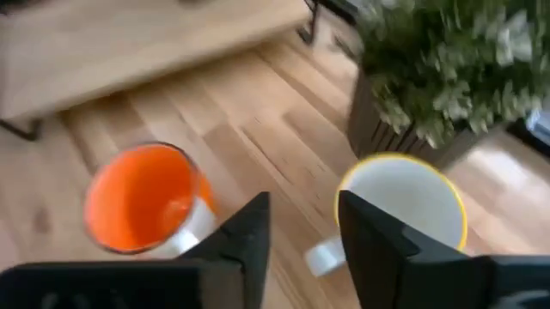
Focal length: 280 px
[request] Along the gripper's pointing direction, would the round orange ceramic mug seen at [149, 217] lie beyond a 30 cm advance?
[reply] No.
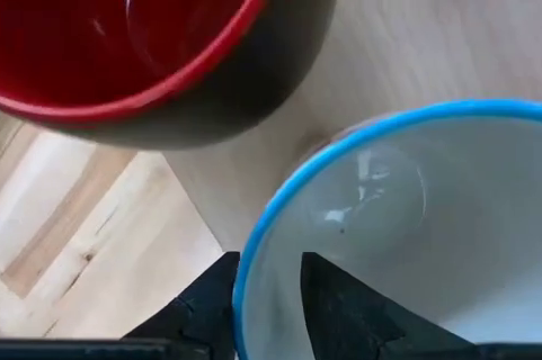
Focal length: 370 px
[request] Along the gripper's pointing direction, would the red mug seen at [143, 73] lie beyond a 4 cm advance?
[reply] Yes.
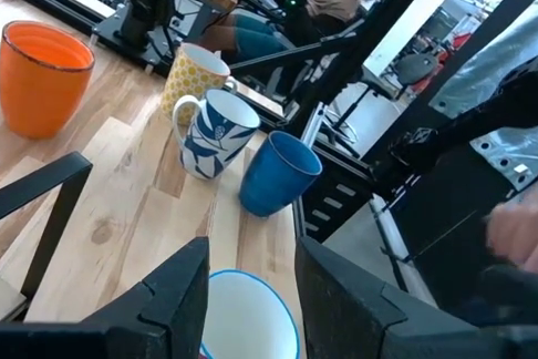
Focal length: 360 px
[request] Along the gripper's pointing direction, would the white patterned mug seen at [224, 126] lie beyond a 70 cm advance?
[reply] No.
